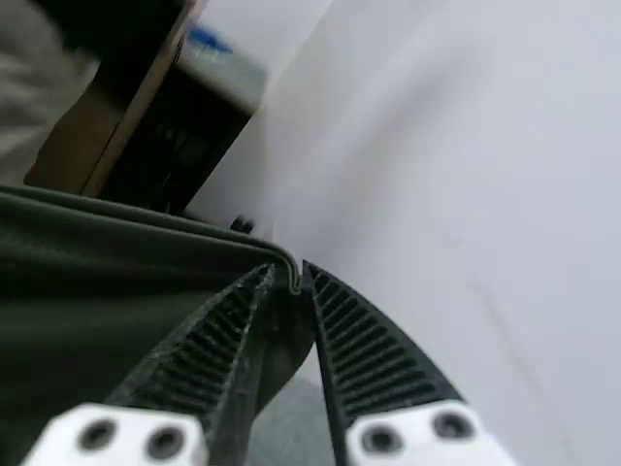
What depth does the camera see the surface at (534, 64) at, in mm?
About 527 millimetres.
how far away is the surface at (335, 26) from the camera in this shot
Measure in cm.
About 97.4 centimetres.
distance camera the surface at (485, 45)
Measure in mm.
About 601 millimetres.
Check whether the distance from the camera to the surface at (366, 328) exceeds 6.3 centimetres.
Yes.
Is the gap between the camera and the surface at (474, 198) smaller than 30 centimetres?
No.
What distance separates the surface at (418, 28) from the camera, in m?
About 0.730 metres.
